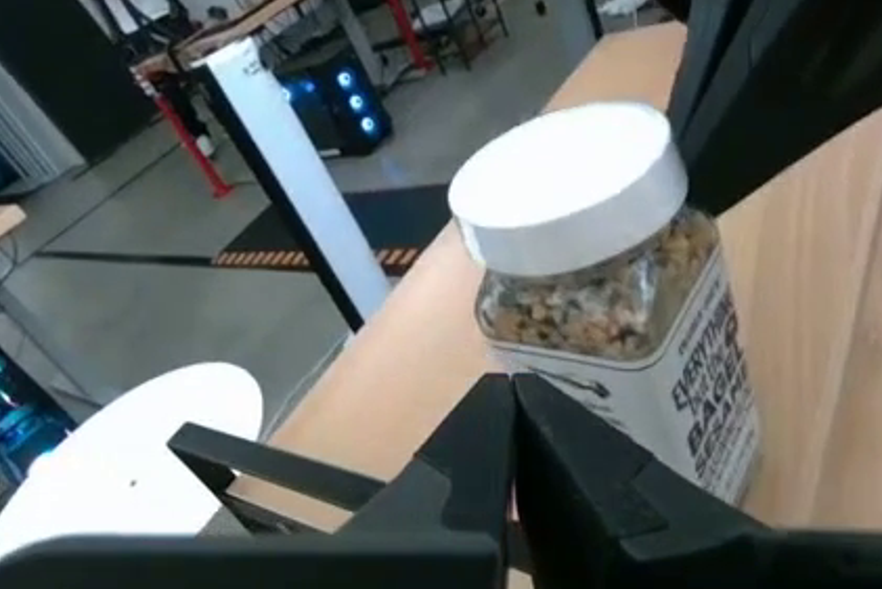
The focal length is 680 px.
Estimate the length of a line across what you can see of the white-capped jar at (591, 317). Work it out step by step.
Physical size ≈ 5.1 cm
Opposite edges: (490, 341), (727, 286)
Size in the image = √((727 - 490)² + (341 - 286)²) = 243 px
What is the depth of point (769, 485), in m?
0.175
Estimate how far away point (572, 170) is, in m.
0.125
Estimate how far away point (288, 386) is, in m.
2.126
